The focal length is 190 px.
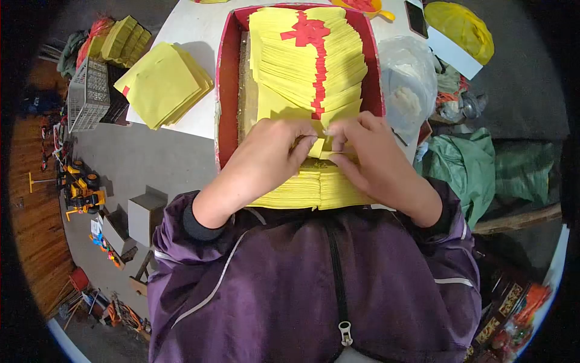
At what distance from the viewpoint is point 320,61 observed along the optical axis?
0.778 ft

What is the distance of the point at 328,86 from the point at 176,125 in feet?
1.144

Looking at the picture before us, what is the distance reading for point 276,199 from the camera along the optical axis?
0.873ft

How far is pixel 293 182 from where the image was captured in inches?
10.36

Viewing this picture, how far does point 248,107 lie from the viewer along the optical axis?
36.6 centimetres

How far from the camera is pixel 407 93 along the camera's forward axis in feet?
1.141

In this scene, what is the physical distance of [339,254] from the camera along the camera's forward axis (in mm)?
201

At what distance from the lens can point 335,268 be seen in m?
0.183

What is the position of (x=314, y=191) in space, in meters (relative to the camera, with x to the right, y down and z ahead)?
(0.031, 0.016, 0.267)

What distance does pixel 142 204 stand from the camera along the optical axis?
2.587 ft

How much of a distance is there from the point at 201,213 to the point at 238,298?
104 millimetres

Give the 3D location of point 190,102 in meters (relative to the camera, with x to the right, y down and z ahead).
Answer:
(-0.222, -0.170, 0.332)

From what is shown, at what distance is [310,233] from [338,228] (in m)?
0.040

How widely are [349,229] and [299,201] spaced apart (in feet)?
0.271

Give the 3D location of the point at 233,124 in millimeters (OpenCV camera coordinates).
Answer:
(-118, -111, 344)

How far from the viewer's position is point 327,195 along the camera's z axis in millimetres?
270
